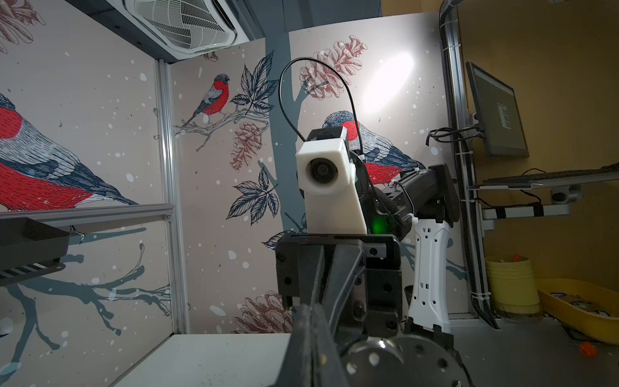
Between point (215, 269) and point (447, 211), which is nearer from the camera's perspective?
point (447, 211)

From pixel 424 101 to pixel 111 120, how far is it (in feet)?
3.190

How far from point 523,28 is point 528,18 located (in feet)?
0.107

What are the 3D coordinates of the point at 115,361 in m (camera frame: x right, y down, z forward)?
(-0.534, 0.433, 0.617)

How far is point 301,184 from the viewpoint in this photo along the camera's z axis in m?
0.156

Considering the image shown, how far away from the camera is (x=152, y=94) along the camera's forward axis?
800 millimetres

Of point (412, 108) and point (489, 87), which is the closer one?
point (489, 87)

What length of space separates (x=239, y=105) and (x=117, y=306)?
2.229 feet

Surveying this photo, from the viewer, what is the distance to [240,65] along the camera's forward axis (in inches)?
30.44

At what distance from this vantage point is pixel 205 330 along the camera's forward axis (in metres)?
0.832

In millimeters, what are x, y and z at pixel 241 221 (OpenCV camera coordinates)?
(-245, 92, 794)

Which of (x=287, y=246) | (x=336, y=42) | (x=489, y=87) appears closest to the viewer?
(x=287, y=246)

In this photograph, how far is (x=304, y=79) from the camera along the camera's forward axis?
29.08 inches

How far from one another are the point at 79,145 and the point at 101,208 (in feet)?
0.537

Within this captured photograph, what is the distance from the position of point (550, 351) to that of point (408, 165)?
0.532 metres

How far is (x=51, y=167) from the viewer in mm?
513

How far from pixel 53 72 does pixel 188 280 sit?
68.0 centimetres

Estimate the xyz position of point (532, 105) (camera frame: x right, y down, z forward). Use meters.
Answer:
(0.730, -0.269, 0.718)

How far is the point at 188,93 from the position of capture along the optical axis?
0.818 metres

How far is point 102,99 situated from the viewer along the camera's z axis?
2.083ft

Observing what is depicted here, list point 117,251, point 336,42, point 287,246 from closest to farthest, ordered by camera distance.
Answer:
point 287,246
point 117,251
point 336,42

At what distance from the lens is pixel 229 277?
80.9cm
